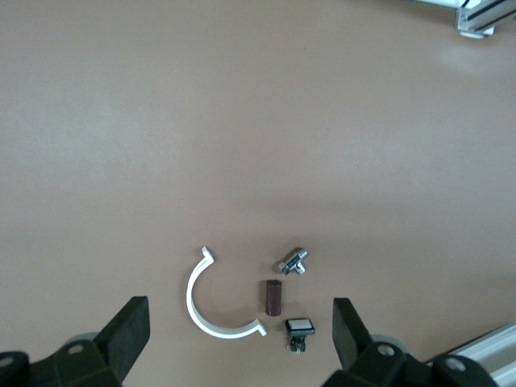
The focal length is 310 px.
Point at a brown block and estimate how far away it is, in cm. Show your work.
Location: (273, 297)
Edge pixels: (273, 280), (273, 316)
Size in the image = 316 - 280 = 36 px
Real size ~ 6.7 cm
Distance = focal length * real size / size in the image = 310 * 6.7 / 36 = 57.7 cm
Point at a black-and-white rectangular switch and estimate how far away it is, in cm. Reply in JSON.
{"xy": [299, 329], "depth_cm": 58.6}
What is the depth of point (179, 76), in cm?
53.2
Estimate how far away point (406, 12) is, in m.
0.591
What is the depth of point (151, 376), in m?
0.575
